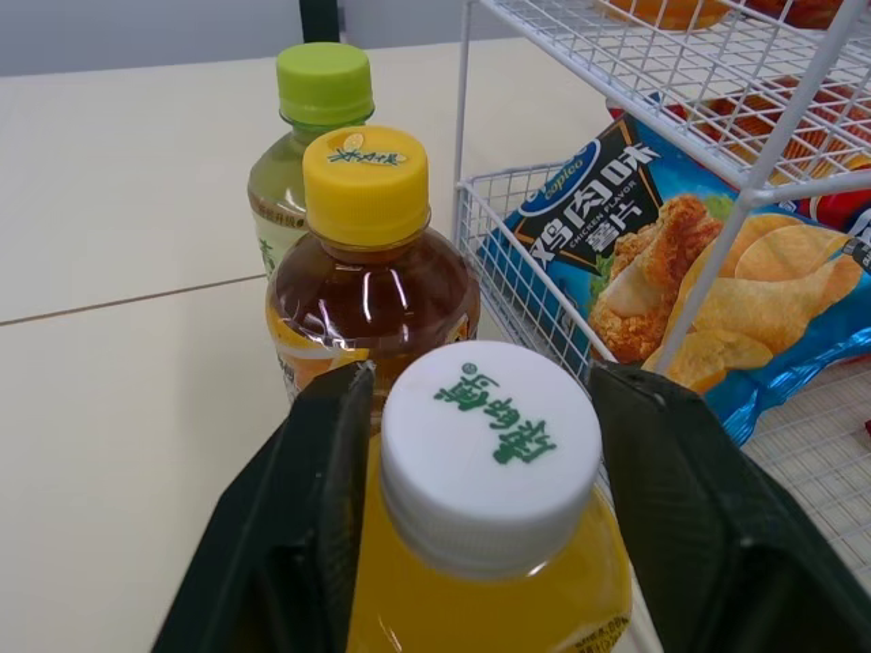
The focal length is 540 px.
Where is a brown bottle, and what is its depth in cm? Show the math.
Position in the image: (373, 286)
Endpoints: (290, 253), (478, 304)
Apparent size = sqrt((478 - 290)^2 + (304 - 253)^2) = 195 px
Real size: about 5.4 cm
Distance = focal length * real size / apparent size = 540 * 5.4 / 195 = 15.0 cm
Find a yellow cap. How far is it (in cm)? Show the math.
Position in the image: (364, 173)
Endpoints: (305, 187), (428, 187)
Apparent size = 428 - 305 = 123 px
Real size: about 2.8 cm
Distance = focal length * real size / apparent size = 540 * 2.8 / 123 = 12.3 cm
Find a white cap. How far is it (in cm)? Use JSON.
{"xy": [491, 436], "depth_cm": 7.9}
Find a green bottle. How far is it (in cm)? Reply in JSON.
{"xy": [324, 80], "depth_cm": 15.9}
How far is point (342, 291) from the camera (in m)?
0.137
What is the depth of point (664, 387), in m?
0.082
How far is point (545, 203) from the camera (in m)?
0.270
